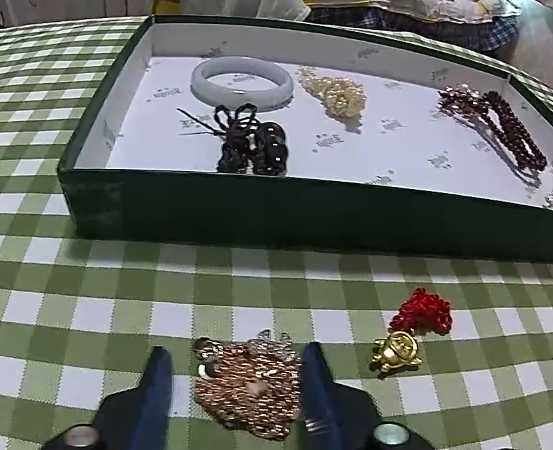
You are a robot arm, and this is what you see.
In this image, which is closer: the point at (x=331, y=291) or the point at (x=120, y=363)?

the point at (x=120, y=363)

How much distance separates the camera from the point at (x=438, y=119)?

28.9 cm

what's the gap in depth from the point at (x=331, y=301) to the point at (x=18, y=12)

93.5 cm

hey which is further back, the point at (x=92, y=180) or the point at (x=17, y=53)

the point at (x=17, y=53)

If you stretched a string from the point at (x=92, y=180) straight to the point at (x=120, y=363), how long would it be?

6.5 cm

